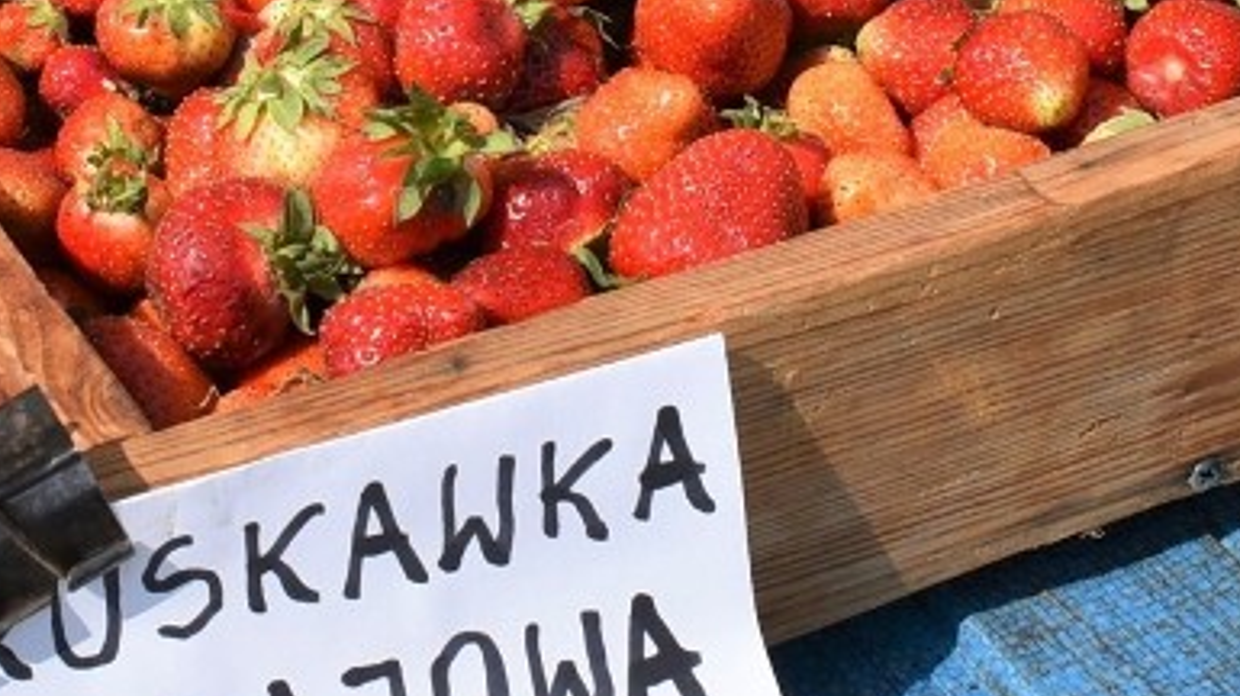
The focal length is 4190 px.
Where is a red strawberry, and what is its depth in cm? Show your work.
Position in the image: (710, 204)
Edges: (610, 252), (797, 165)
Size in pixels = √((797 − 610)² + (252 − 165)²) = 206 px
Real size ≈ 4.2 cm
Depth = focal length × real size / size in pixels = 4190 × 4.2 / 206 = 85.4 cm
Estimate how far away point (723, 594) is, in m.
0.775
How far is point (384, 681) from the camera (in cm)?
74.6
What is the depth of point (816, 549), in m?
0.810
